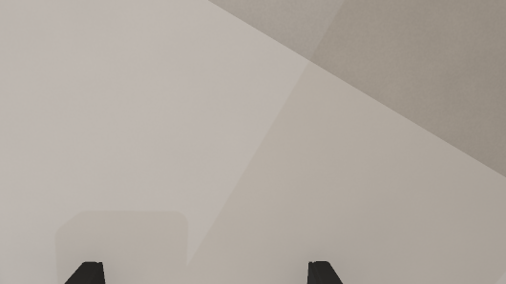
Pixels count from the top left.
- Where's the spot at <368, 74> relative to the claw, left or right?
A: right B: left
- A
- Along the viewing direction, how far away is the spot at <368, 74>?
A: 12 cm B: 8 cm C: 5 cm D: 19 cm
- A
